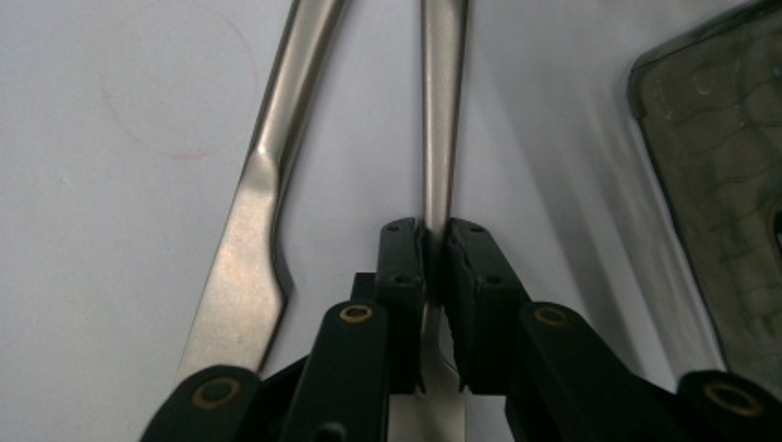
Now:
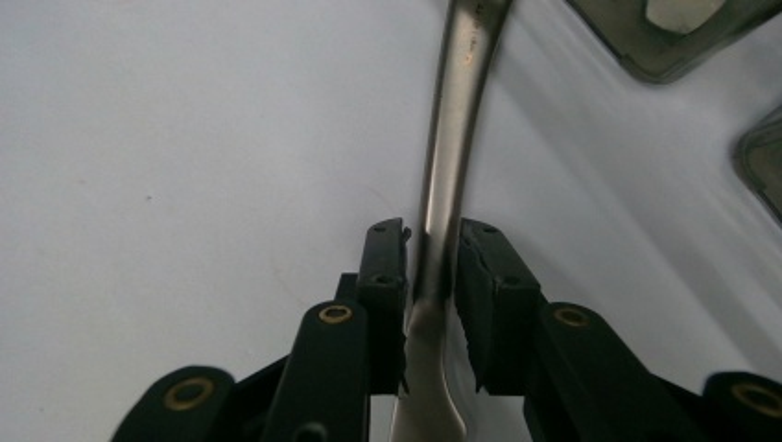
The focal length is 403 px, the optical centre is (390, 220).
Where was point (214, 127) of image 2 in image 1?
out of view
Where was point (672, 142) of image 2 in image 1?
[572, 49]
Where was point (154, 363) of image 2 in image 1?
out of view
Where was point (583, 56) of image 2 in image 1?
out of view
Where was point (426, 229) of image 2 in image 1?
moved
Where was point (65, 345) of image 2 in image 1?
out of view
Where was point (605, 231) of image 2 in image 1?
[476, 129]
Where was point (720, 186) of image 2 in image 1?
[604, 109]
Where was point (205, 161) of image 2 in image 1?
out of view
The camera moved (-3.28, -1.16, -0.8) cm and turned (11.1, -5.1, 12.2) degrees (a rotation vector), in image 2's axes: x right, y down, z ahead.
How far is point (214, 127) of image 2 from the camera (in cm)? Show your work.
Match in image 1: out of view, so can't triangulate
Depth by eye ≈ 12.3 cm
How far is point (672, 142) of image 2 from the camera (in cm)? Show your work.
Match in image 1: (572, 49)
Lens distortion: small
Corrected for the turn = (572, 49) rotated by (-11.1, 5.1, -12.2) degrees = (571, 93)
Shift in x = 571 - 672 = -101 px
Pixels from centre = 571 - 390 = 181 px
Depth = (focal length × move right - pixels from centre × move ahead) / shift = (403 × (-3.28) - 181 × (-0.8)) / (-101) = (-1321.84 - (-144.8)) / (-101) = -1177.04 / (-101) = 11.7 cm
